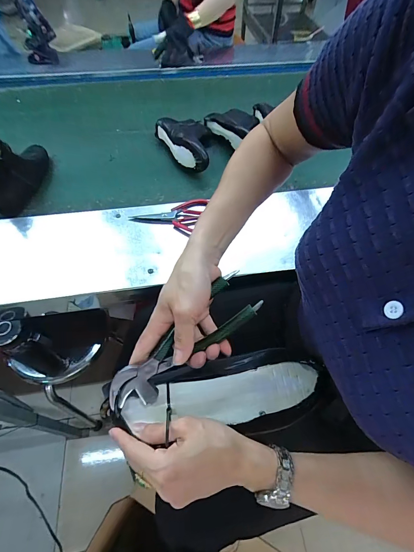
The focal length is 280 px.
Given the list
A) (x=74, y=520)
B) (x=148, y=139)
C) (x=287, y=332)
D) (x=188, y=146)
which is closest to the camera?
(x=287, y=332)

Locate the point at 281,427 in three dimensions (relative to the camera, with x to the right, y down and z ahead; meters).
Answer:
(0.082, 0.167, 0.311)

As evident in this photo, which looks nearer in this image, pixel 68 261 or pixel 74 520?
pixel 68 261

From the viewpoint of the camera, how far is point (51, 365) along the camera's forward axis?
72.1 cm

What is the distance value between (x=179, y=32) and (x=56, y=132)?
24.80 inches

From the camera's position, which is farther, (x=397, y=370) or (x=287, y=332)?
(x=287, y=332)

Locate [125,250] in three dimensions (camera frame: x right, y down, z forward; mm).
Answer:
(-174, -54, 600)

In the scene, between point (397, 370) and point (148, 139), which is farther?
point (148, 139)

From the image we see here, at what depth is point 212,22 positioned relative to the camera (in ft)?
3.635

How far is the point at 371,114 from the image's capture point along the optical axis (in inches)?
7.92

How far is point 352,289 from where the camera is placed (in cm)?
21.8

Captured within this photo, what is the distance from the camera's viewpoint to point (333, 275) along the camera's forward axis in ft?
0.747

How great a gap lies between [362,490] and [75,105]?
126.1 centimetres

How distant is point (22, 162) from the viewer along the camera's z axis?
2.273 feet

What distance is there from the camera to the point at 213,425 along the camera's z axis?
277 millimetres

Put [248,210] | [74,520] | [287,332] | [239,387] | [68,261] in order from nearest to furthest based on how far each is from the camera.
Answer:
1. [239,387]
2. [248,210]
3. [287,332]
4. [68,261]
5. [74,520]

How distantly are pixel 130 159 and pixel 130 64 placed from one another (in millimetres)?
567

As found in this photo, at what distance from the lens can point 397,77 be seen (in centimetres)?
17.9

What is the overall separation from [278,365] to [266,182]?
0.232 metres

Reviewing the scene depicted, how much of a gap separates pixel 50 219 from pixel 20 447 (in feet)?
3.086

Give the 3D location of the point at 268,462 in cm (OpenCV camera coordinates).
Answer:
(5.6, 17.0, 25.7)

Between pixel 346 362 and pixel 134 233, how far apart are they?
1.684 feet

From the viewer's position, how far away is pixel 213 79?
1.116 m
